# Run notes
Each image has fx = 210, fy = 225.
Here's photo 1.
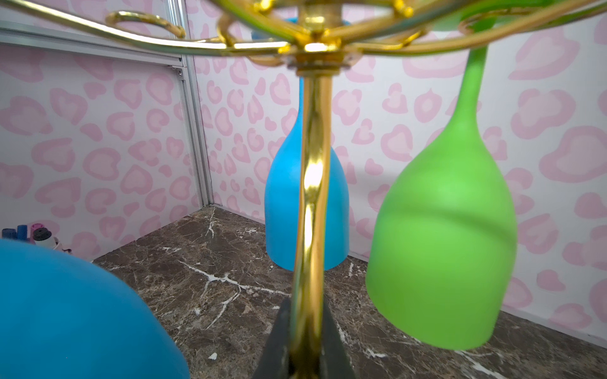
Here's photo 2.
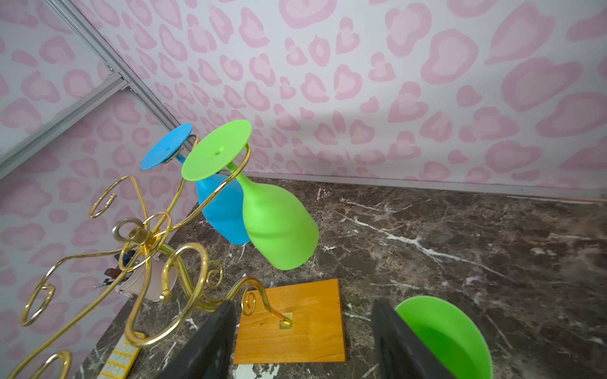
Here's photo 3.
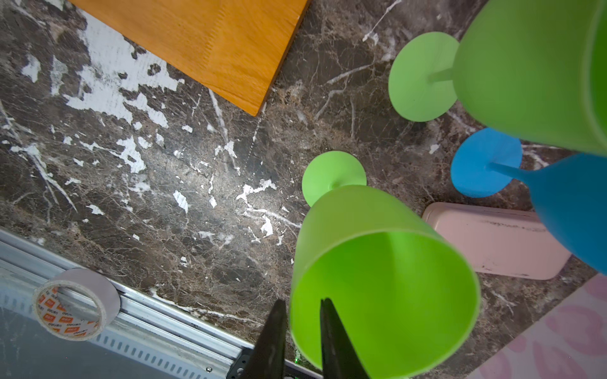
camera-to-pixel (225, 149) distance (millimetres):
237
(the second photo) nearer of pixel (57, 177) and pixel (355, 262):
pixel (355, 262)
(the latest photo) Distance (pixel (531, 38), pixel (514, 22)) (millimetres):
13
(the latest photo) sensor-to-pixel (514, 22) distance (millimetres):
82
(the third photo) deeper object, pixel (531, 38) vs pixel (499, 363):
pixel (499, 363)
